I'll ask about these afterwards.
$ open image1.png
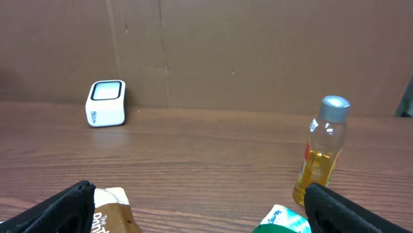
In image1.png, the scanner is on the left.
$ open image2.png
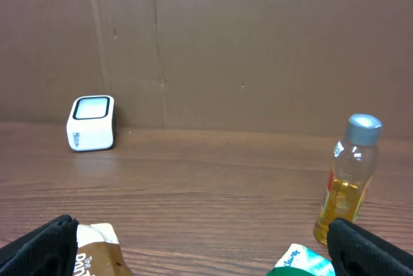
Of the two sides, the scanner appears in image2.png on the left.
